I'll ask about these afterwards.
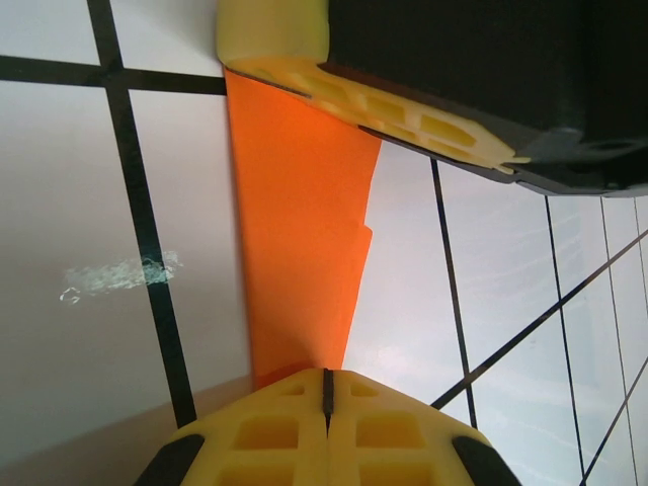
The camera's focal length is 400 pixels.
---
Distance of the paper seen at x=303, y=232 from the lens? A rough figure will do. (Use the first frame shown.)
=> approximately 4 inches
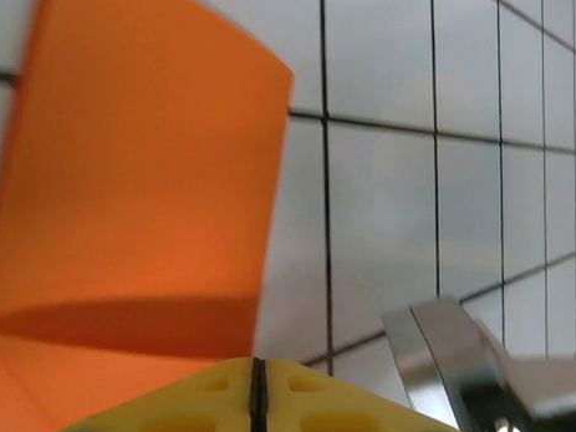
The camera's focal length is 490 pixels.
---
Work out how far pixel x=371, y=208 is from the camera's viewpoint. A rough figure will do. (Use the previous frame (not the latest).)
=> approximately 5 inches
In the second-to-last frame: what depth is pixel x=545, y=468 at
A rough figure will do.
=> approximately 7 inches
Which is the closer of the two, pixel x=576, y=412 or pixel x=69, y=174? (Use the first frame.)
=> pixel x=69, y=174
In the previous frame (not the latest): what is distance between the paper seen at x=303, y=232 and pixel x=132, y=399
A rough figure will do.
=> approximately 2 inches
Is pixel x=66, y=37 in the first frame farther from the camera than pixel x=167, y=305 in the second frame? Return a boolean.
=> false
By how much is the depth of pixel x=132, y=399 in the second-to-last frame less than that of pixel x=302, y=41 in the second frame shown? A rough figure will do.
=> 5 inches
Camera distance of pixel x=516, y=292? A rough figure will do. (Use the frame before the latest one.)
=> approximately 7 inches
